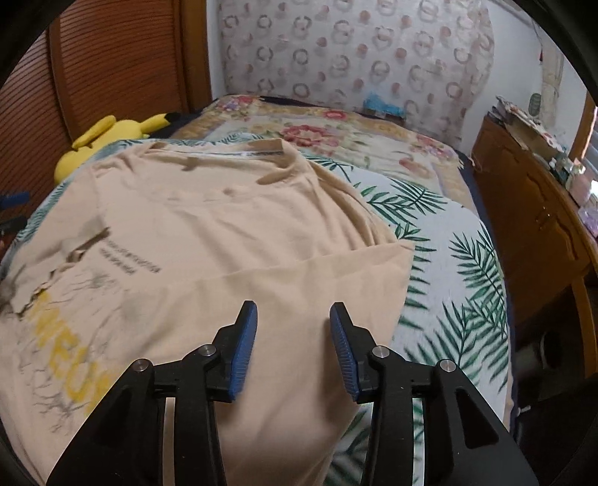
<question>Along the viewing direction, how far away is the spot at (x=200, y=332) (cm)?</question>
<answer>12.9</answer>
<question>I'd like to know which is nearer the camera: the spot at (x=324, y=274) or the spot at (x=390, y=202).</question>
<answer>spot at (x=324, y=274)</answer>
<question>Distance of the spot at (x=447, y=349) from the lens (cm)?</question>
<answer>12.5</answer>
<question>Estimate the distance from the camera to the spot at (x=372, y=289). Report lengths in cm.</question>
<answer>14.7</answer>
